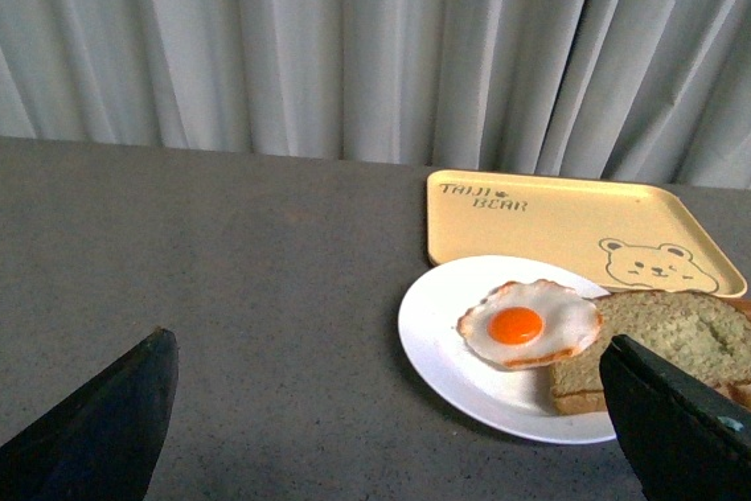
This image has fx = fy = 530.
what's the side-to-side gap from the fingers to the plate at pixel x=511, y=401
Report lengths in cm. A rough figure will do. -> right: 12 cm
Still short of the plate at pixel x=511, y=401 after the jaws advance 40 cm straight ahead? Reply YES or NO. -> NO
